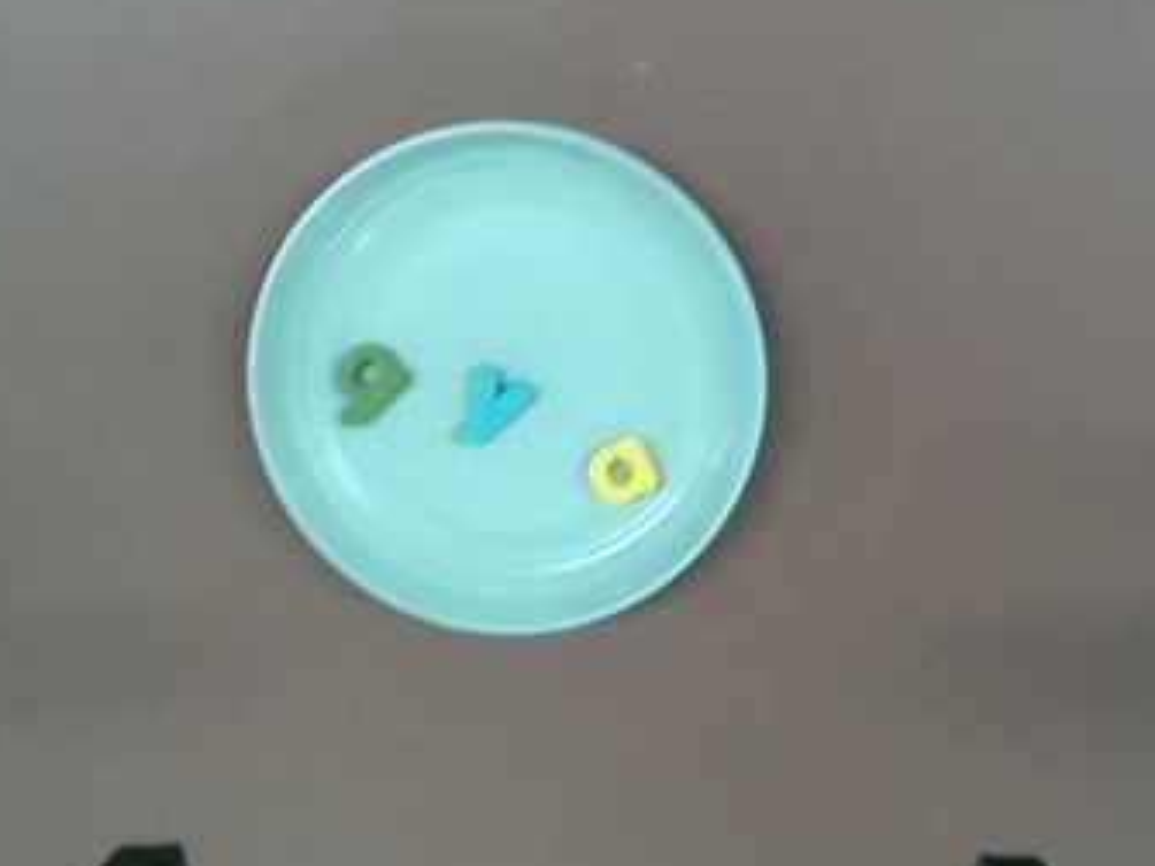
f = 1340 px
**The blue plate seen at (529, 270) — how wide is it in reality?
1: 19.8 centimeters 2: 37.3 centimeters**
1: 19.8 centimeters

